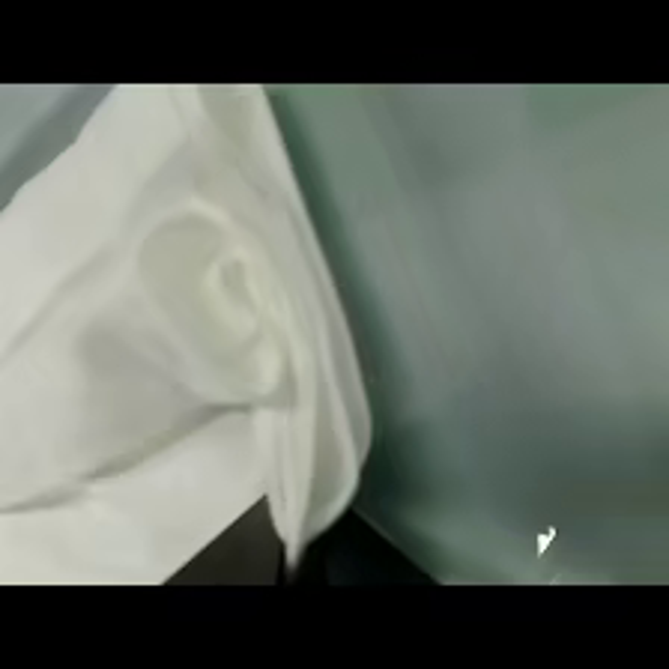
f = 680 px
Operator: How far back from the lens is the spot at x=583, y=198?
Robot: 11.2 cm, roughly.
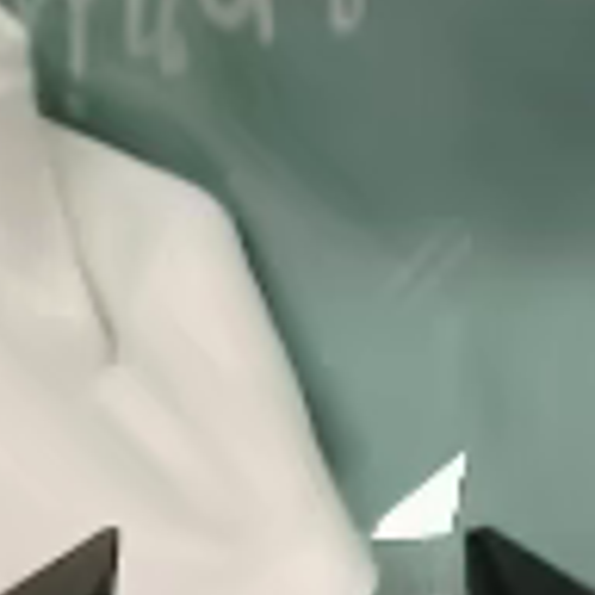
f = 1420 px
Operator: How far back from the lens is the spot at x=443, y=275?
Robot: 20.7 cm, roughly.
